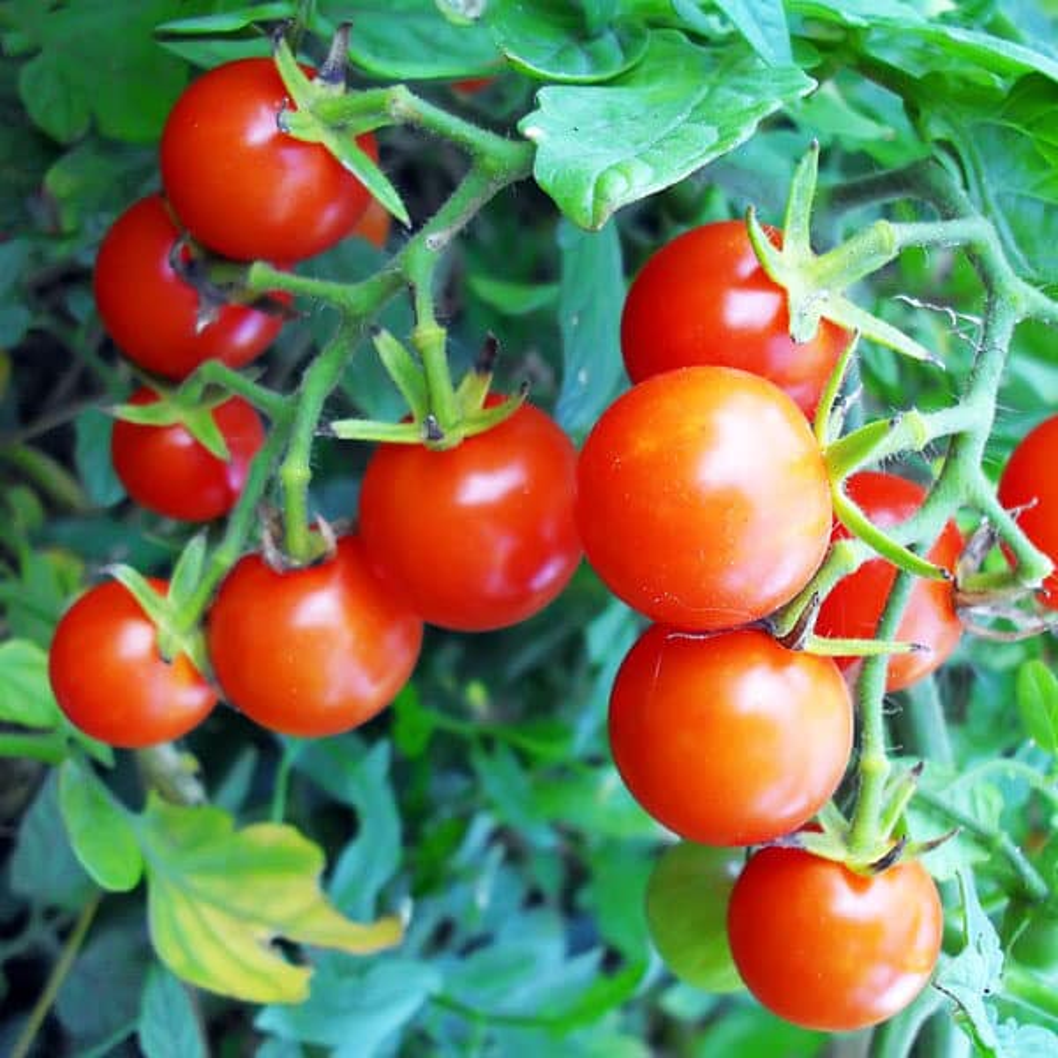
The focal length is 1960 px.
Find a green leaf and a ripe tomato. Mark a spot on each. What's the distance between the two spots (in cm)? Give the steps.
Green leaf: pixel (649, 124), depth ≈ 22.0 cm
Ripe tomato: pixel (704, 498), depth ≈ 21.1 cm
Offset in the image plane ≈ 4.3 cm
Depth offset = 22.0 - 21.1 = 0.9 cm
Straight-line distance = √(offset in the image plane² + depth offset²) = √(4.3² + 0.9²) = 4.4 cm
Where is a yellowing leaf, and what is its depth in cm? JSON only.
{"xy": [240, 903], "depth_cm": 30.1}
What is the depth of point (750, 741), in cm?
22.2
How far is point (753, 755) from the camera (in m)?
0.22
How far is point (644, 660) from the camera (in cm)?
23.2
